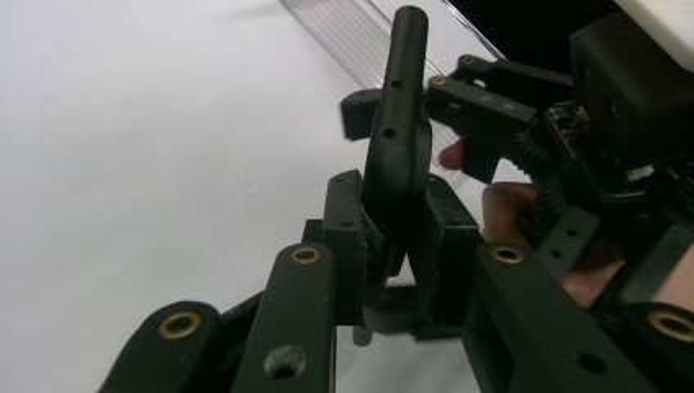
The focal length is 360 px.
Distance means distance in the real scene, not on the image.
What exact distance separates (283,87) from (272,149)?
0.068m

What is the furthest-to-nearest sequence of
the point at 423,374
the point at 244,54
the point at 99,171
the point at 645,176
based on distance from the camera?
1. the point at 244,54
2. the point at 423,374
3. the point at 99,171
4. the point at 645,176

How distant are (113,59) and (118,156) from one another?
8.6 centimetres

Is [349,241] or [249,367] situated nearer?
[249,367]

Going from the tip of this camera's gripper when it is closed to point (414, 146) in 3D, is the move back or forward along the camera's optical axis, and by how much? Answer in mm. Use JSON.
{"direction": "back", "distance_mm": 22}

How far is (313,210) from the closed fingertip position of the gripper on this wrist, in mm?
168

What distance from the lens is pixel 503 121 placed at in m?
0.150

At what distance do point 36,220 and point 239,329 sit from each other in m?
0.210

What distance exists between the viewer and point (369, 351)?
0.798ft

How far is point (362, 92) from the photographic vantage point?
0.570 feet

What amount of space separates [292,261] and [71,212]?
0.693ft

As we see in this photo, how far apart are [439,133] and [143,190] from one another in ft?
0.893

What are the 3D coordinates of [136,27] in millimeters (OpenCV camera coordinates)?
(-172, -139, 288)

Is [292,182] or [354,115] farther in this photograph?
[292,182]

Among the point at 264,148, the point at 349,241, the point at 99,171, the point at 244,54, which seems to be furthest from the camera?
the point at 244,54

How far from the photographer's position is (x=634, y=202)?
0.115m

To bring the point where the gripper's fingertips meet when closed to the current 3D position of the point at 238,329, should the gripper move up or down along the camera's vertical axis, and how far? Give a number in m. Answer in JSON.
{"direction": "down", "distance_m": 0.023}

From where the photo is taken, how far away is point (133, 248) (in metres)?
0.217

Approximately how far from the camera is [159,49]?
286mm

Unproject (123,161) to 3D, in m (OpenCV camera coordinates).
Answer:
(-0.150, -0.024, 0.237)

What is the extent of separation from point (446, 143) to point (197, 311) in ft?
1.098

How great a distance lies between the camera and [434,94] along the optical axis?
6.75 inches

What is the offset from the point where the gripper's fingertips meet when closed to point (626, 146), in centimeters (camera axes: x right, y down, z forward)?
(8.1, -1.8, 0.3)

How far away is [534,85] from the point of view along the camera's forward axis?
0.602ft

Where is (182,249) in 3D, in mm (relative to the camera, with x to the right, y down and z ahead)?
(-106, 34, 227)

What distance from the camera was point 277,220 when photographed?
0.260 meters
